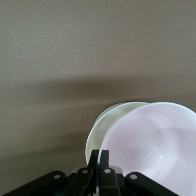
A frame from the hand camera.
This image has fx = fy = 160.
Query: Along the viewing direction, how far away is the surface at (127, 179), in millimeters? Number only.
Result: 106
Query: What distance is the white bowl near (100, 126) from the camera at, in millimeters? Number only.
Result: 216
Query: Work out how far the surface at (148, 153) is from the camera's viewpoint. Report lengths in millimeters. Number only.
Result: 197
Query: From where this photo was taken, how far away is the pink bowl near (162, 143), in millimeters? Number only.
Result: 192
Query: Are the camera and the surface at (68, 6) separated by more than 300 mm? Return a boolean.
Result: False
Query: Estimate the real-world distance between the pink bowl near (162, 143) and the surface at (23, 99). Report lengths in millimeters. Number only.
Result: 184
